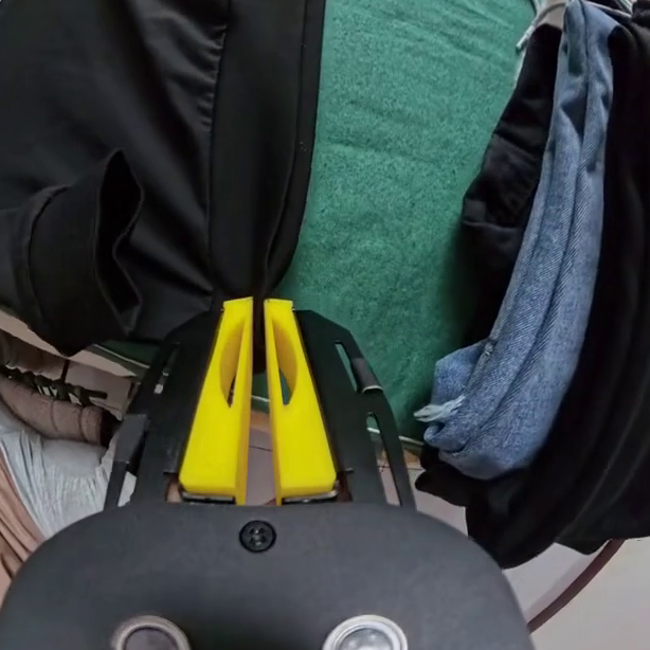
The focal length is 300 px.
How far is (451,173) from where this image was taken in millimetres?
226

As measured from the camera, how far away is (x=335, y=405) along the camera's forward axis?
79mm

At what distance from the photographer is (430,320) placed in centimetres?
25.1

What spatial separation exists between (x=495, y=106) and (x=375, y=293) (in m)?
0.220

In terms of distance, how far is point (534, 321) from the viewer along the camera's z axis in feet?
0.563

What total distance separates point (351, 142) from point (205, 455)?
23.8 centimetres

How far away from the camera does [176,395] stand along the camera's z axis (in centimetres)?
7.3

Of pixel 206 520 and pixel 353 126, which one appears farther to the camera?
pixel 353 126

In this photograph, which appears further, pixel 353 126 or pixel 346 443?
pixel 353 126

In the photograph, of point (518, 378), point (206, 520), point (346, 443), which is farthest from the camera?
point (518, 378)

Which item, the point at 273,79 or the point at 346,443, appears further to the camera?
the point at 273,79

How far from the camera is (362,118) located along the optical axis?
209 mm

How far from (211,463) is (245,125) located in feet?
0.723

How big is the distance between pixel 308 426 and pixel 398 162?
0.737 ft

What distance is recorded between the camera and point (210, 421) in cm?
7.0

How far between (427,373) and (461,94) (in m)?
0.254

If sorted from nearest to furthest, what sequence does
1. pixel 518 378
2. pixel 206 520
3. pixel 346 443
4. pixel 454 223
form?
pixel 206 520, pixel 346 443, pixel 518 378, pixel 454 223

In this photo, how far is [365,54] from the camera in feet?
0.640

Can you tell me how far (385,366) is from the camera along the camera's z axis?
0.839ft

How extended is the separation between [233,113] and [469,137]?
7.96 inches

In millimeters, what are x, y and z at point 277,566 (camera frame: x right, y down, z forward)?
(-6, 42, 41)

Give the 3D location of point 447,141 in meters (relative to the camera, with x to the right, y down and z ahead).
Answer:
(0.112, -0.154, 0.220)

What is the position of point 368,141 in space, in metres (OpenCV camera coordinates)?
(0.041, -0.147, 0.214)
